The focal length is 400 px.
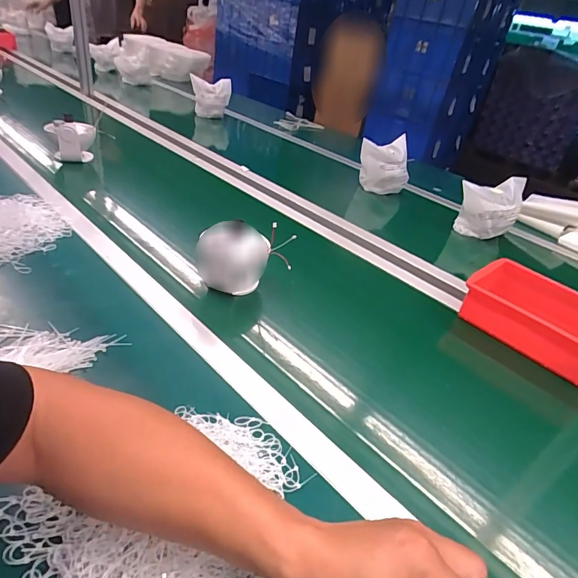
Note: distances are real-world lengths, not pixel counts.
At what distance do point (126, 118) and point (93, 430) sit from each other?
4.473 feet

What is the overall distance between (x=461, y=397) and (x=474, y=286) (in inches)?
10.43

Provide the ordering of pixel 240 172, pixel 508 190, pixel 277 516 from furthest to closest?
pixel 240 172 → pixel 508 190 → pixel 277 516

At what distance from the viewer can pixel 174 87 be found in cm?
203.8

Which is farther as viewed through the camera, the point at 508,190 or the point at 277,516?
the point at 508,190

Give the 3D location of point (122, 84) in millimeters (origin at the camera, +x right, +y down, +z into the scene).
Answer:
(-816, -1002, 1976)

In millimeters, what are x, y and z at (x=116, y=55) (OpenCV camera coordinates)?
(-799, -1077, 1866)

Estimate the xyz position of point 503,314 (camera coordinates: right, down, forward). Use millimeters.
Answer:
(354, 43, 667)

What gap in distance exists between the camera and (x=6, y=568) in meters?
0.33

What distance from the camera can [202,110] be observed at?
1650 millimetres

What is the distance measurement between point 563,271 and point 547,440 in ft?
2.13

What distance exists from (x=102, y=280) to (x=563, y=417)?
80.8 cm

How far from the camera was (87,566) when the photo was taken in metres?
0.32

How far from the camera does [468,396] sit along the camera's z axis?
807mm

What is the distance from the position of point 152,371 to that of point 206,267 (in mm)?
222

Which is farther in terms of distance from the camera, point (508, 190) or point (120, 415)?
point (508, 190)

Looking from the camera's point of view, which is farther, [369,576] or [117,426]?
[117,426]

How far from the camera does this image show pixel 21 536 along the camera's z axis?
34.2 centimetres

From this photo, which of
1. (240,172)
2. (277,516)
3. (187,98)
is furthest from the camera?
(187,98)

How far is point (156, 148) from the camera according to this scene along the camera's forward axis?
1.33 meters

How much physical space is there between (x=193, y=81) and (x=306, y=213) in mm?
936

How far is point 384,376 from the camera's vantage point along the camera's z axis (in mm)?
887

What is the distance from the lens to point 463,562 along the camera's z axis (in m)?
0.27
